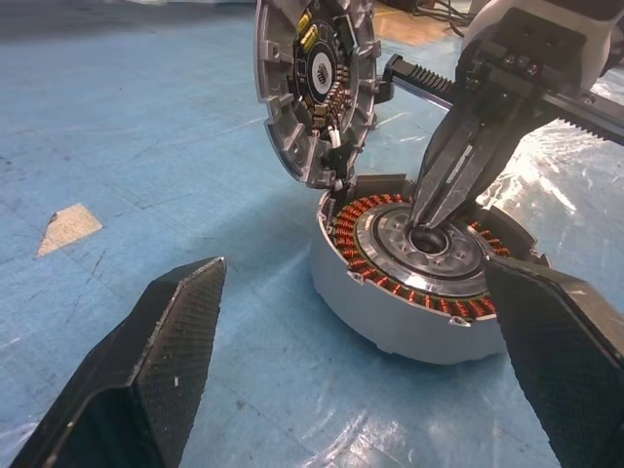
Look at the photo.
What depth would a depth sensor at the camera report for the point at column 169, row 419? Roughly is fine.
7 cm.
What's the distance between the point at column 169, row 419 and the point at column 187, row 214? Roughly is fine.
14 cm.
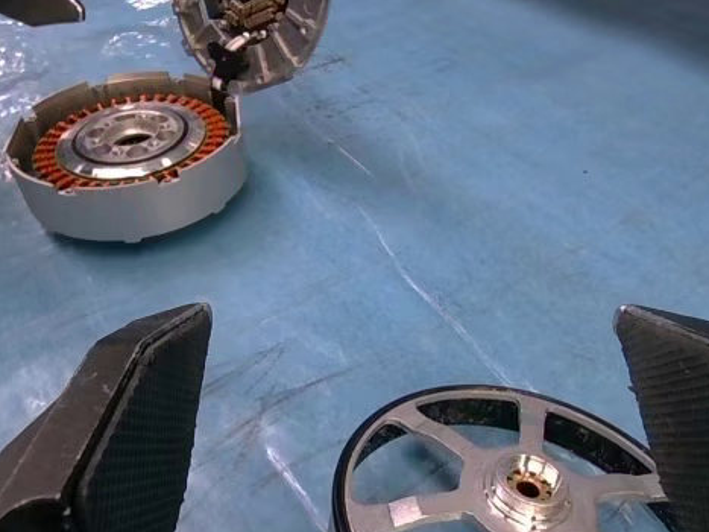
What depth would a depth sensor at the camera report for the point at column 170, row 502? Roughly is fine.
8 cm.
What's the distance between the point at column 67, row 338 and the point at column 656, row 174? Roughly is fine.
25 cm.
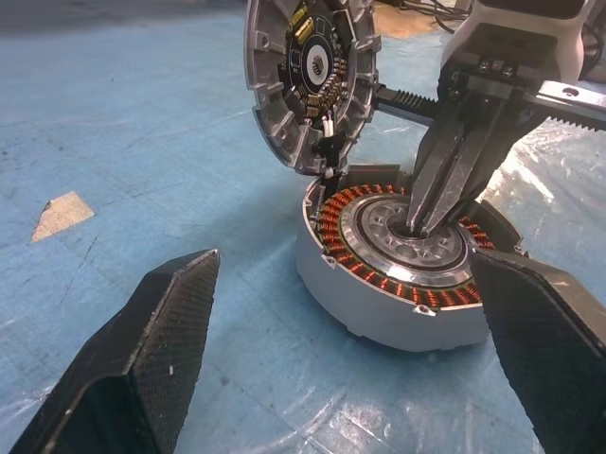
What depth would a depth sensor at the camera report for the point at column 102, row 335? Roughly is fine.
6 cm.
What's the distance between the point at column 514, row 172 and the point at column 419, row 303? Roughly is fine.
22 cm.
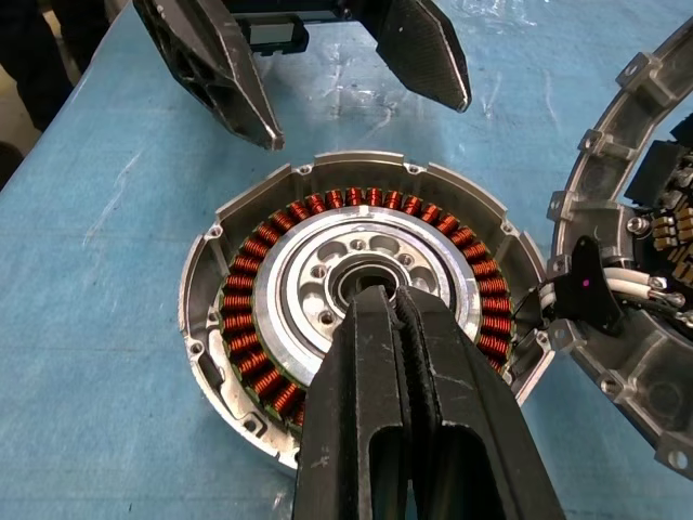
What depth would a depth sensor at the camera report for the point at column 249, row 284? Roughly is fine.
12 cm.
What's the distance between the point at column 99, row 459 and the point at column 414, row 161? Roughly is fine.
16 cm.
